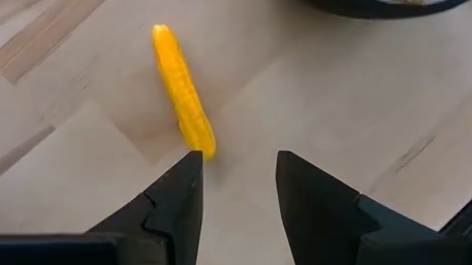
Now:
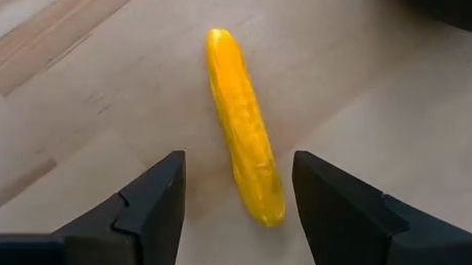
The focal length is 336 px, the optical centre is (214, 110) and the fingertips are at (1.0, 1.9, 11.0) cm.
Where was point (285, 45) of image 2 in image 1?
[209, 32]
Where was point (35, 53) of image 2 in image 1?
[32, 51]
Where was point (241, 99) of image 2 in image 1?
[177, 72]
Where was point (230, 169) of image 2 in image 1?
[177, 123]
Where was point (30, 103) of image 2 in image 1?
[32, 86]
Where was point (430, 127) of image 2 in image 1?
[323, 87]
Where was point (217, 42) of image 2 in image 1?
[158, 34]
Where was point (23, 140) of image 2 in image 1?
[29, 113]
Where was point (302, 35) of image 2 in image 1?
[221, 24]
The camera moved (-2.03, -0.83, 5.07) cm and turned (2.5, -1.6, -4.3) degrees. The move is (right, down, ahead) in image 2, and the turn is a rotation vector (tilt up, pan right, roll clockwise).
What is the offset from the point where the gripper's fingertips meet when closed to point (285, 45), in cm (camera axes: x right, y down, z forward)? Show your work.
Match in image 1: (209, 32)
Lens distortion: small
Without the rotation = (209, 32) rotated by (-2.5, 1.6, 4.3) degrees = (224, 47)
Shift in x = 224 - 285 = -61 px
Pixels from centre = 224 - 214 = 10 px
Depth = (focal length * move right - pixels from centre * move ahead) / shift = (336 * (-2.03) - 10 * 5.07) / (-61) = (-682.08 - 50.7) / (-61) = -732.78 / (-61) = 12.0 cm
Right of the camera = (x - centre x) * depth / focal length = (285 - 214) * 12.0 / 336 = 2.5 cm
Down from the camera = (y - centre y) * depth / focal length = (45 - 110) * 12.0 / 336 = -2.3 cm
Offset = (right, down, depth) - fingertips = (2.5, -2.3, 12.0) - (1.0, 1.9, 11.0) = (1.5, -4.2, 1.0) cm
Would the fingertips close on that exact spot? no
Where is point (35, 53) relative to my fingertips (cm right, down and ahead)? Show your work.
Match in image 1: (32, 51)
Lens distortion: small
Without the rotation = (32, 51) rotated by (-2.5, 1.6, 4.3) degrees = (49, 54)
Shift in x = 49 - 35 = 14 px
Pixels from centre = 49 - 214 = -165 px
Depth = (focal length * move right - pixels from centre * move ahead) / shift = (336 * (-2.03) - (-165) * 5.07) / 14 = (-682.08 - (-836.55)) / 14 = 154.47 / 14 = 11.0 cm
Right of the camera = (x - centre x) * depth / focal length = (35 - 214) * 11.0 / 336 = -5.9 cm
Down from the camera = (y - centre y) * depth / focal length = (53 - 110) * 11.0 / 336 = -1.9 cm
Offset = (right, down, depth) - fingertips = (-5.9, -1.9, 11.0) - (1.0, 1.9, 11.0) = (-6.9, -3.8, 0.0) cm
Would the fingertips close on that exact spot? no
